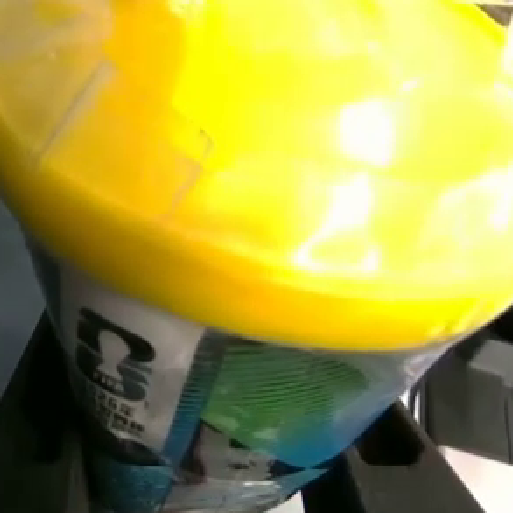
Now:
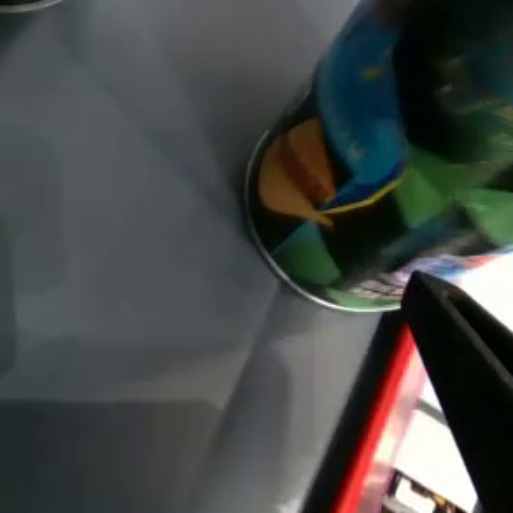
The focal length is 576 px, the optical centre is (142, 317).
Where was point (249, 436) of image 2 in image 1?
out of view
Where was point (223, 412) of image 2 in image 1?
out of view
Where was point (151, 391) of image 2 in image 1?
out of view
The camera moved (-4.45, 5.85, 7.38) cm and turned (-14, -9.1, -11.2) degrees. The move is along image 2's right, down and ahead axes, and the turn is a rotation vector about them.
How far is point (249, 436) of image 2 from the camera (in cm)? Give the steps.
In image 1: out of view, so can't triangulate
Depth by eye ≈ 14.9 cm
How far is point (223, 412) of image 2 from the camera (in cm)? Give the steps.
In image 1: out of view, so can't triangulate
Depth by eye ≈ 15.0 cm
